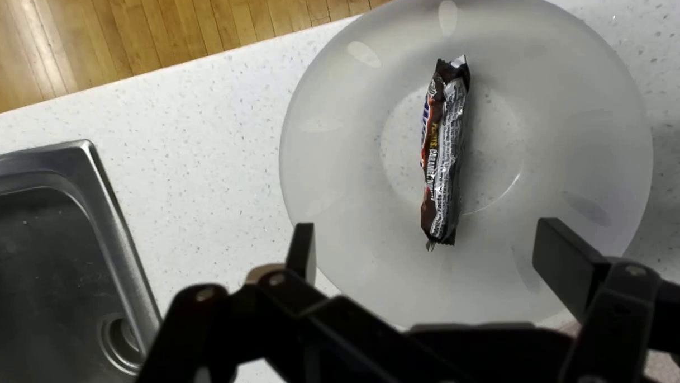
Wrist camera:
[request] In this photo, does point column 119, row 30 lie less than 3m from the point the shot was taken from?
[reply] Yes
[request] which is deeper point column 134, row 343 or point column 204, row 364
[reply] Point column 134, row 343
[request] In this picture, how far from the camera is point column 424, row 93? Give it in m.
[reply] 0.296m
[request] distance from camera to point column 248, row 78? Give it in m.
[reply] 0.338m
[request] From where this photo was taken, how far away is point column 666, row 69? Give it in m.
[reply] 0.258m
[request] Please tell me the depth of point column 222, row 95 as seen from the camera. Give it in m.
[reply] 0.349m
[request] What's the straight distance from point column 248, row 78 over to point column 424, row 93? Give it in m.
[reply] 0.144m
